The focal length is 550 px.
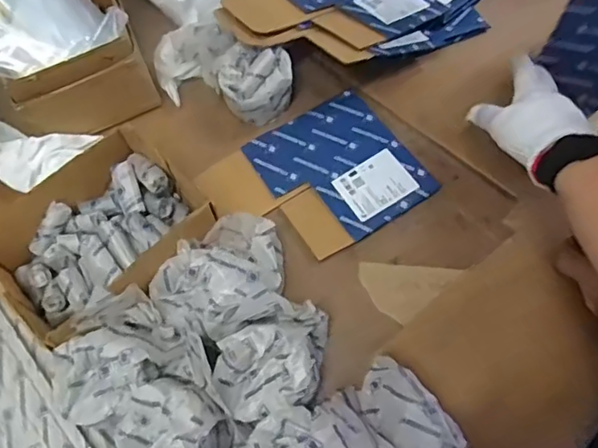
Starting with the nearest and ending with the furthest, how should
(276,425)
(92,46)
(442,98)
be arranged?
(276,425) < (92,46) < (442,98)

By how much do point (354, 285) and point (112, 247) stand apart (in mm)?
246

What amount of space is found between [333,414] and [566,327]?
241 mm

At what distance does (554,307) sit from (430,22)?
0.352m

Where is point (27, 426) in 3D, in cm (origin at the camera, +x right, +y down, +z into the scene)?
(-25.4, 18.8, 51.6)

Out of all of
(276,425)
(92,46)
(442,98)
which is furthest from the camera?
(442,98)

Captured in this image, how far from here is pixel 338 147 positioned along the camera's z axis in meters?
0.626

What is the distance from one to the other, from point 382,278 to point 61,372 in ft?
1.030

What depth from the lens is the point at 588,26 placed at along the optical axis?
57.2 centimetres

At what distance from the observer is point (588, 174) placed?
0.441m

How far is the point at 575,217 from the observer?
1.485ft

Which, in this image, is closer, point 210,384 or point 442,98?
point 210,384

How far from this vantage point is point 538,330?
53.3cm

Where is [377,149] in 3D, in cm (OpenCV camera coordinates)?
(8.7, -8.5, 61.8)

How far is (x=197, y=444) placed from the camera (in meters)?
0.444

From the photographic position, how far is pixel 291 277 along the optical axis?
22.44 inches

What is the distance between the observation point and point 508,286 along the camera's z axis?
0.547 m

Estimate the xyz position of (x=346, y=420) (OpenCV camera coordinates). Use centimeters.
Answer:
(3.7, 15.8, 45.8)

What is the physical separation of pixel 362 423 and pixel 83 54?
1.553ft

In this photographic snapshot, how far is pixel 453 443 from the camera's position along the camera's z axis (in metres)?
0.462

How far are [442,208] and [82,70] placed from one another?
1.391 ft

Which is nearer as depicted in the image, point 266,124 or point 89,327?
point 89,327
